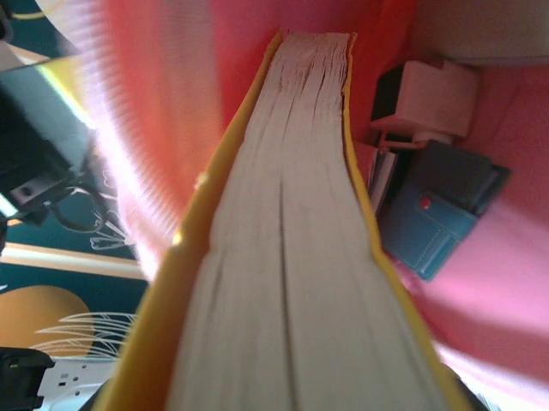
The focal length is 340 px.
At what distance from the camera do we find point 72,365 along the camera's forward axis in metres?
0.433

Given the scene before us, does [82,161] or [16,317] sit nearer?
[82,161]

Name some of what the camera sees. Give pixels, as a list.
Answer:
- pink block [427, 94]
- blue case [427, 235]

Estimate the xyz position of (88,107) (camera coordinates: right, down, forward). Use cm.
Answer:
(-8.9, -4.9, 16.1)

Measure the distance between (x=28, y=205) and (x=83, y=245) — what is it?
0.555 metres

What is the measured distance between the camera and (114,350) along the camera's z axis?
743mm

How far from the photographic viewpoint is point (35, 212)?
0.194 metres

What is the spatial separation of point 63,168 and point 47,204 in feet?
0.083

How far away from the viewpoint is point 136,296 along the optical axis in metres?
0.731

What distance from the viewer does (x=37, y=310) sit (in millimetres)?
684

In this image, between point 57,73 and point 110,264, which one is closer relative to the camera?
point 57,73

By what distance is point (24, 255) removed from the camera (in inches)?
25.74

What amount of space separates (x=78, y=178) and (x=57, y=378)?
35.5 centimetres

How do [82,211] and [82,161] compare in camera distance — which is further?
[82,211]

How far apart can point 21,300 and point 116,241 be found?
21.7cm

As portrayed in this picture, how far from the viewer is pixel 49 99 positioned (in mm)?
162

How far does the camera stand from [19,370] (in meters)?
0.409

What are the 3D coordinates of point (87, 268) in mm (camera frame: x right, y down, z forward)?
(-383, 122, 691)
